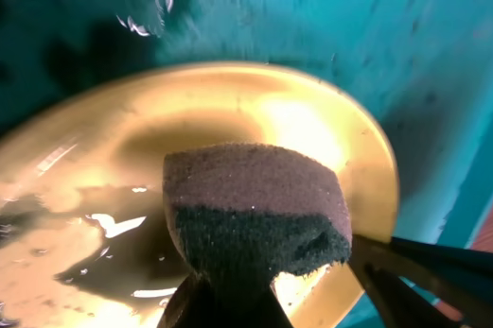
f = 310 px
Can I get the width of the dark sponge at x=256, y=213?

4.9 centimeters

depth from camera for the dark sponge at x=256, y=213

7.2 centimeters

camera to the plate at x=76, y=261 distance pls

11.7 centimeters

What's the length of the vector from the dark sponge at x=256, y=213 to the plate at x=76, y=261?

8.3 centimeters

